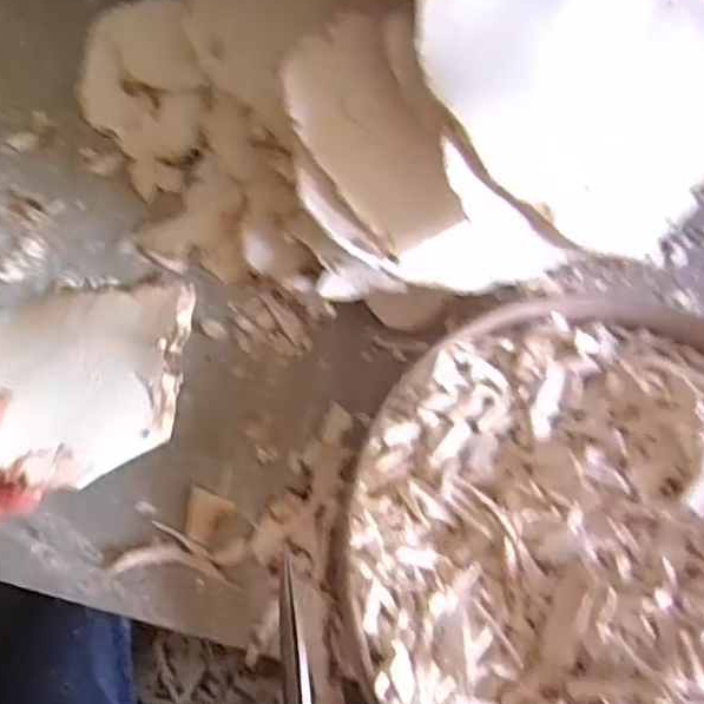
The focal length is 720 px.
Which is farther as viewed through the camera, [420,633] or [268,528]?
[268,528]

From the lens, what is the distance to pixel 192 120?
1.566 feet

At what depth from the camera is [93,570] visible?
0.378 metres

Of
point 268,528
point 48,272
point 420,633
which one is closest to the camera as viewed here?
point 420,633

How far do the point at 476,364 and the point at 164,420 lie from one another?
19.4cm

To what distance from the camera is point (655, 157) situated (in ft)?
1.272

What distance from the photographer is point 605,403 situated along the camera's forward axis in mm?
430

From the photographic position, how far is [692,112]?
0.398 metres

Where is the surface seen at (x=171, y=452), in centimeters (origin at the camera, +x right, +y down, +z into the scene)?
(-10.5, 5.8, 41.0)

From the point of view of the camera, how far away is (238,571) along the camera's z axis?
15.35 inches

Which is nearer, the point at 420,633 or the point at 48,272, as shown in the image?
the point at 420,633

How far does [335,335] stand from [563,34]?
206mm

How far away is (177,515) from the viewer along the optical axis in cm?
39.5

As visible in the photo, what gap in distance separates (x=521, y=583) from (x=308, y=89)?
0.287m

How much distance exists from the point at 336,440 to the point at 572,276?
0.200 metres

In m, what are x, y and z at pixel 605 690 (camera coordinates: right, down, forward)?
(0.125, 0.168, 0.366)

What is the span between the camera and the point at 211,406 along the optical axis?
42.1 cm

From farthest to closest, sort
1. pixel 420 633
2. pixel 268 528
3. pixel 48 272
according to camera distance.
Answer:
1. pixel 48 272
2. pixel 268 528
3. pixel 420 633

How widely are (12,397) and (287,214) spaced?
0.197 metres

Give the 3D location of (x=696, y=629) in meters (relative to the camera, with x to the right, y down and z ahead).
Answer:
(0.167, 0.136, 0.365)

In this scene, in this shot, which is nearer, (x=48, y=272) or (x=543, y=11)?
(x=543, y=11)

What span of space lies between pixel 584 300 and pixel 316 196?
19.5 centimetres

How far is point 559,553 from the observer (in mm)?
388
